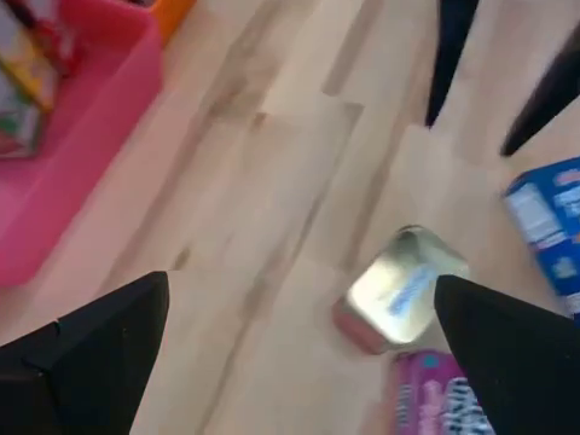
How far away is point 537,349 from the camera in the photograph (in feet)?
0.245

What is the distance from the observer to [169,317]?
0.294 m

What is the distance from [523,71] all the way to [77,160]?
41.5 cm

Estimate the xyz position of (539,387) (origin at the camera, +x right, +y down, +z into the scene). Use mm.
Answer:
(46, 32, 74)

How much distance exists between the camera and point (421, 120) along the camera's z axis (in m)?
0.368

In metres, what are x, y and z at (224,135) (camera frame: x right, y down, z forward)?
(-0.061, -0.074, 0.356)

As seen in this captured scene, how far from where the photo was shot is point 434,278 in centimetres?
23.3

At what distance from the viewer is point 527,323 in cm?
7.8

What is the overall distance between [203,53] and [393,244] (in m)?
0.281

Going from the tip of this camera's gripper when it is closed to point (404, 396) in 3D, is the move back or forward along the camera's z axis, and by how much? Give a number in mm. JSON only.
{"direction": "forward", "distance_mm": 141}

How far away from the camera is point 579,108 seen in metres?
0.378

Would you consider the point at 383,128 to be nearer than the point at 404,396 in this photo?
No

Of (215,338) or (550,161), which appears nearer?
(215,338)

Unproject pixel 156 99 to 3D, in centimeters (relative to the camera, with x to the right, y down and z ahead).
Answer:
(-12.8, -11.3, 36.9)

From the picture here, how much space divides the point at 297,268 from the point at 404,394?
0.378ft

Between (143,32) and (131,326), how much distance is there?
0.335 m

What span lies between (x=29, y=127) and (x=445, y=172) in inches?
14.36

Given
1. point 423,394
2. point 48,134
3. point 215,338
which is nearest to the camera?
point 423,394

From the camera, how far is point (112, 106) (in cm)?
30.8

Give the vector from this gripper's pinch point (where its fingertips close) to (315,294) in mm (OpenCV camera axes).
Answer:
(16, 39, 195)

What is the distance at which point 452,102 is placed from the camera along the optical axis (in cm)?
37.7

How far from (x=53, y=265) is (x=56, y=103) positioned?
0.163 metres

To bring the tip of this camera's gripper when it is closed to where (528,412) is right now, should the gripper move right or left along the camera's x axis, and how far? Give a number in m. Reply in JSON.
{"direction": "right", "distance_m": 0.042}

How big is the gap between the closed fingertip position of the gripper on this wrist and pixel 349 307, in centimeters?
12.5

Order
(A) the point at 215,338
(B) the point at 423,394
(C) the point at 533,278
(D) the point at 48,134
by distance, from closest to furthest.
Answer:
1. (B) the point at 423,394
2. (A) the point at 215,338
3. (C) the point at 533,278
4. (D) the point at 48,134

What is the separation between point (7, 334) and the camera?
28.4 centimetres

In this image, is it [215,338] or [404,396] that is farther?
[215,338]
